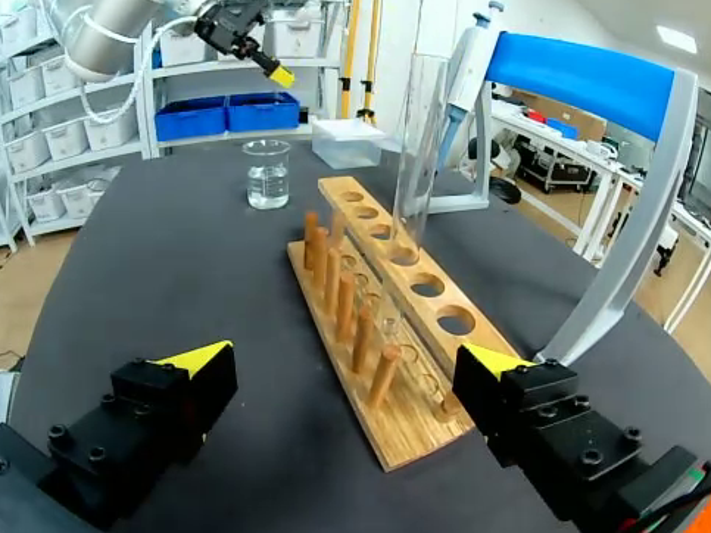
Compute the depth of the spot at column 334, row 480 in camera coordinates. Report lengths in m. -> 0.156 meters
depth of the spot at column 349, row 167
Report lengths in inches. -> 21.9 inches
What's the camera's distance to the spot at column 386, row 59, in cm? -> 208.2 centimeters
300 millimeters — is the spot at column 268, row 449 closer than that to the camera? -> yep
